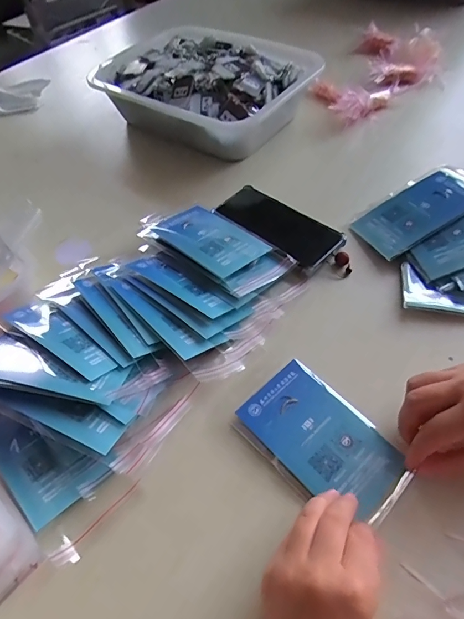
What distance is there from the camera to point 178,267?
0.476 metres

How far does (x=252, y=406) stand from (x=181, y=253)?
0.645ft

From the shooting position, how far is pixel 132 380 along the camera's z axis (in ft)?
1.249

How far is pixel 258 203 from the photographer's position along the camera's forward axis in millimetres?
538

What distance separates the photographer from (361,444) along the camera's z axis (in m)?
0.357

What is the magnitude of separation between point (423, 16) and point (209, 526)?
50.55 inches

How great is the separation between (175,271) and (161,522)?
257mm

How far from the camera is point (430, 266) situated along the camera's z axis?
0.443 meters

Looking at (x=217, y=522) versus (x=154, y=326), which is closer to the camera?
(x=217, y=522)

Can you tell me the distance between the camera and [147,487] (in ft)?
1.185

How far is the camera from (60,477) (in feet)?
1.163

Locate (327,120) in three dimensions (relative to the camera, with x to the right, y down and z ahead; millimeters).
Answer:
(152, -302, 661)

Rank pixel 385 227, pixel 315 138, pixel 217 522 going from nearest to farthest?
1. pixel 217 522
2. pixel 385 227
3. pixel 315 138

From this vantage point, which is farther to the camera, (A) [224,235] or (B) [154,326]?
(A) [224,235]

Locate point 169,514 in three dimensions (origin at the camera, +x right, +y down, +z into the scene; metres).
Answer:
(-0.054, 0.175, 0.354)

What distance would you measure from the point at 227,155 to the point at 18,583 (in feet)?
1.829

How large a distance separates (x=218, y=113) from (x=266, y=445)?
45.3 cm

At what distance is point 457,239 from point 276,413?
0.903 feet

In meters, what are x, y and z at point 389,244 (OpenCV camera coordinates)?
(0.181, -0.074, 0.477)

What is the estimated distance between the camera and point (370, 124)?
2.161ft

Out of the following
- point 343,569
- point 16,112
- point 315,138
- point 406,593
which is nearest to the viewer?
point 343,569

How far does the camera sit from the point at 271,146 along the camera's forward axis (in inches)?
28.93
